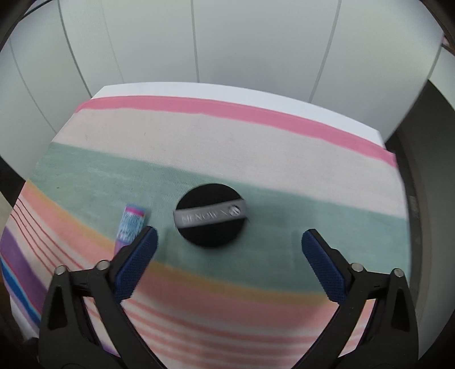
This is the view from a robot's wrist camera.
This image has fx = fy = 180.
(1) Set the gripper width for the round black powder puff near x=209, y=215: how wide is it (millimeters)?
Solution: Best guess: 53 millimeters.
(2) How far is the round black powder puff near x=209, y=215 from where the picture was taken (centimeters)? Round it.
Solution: About 12 centimeters from the camera.
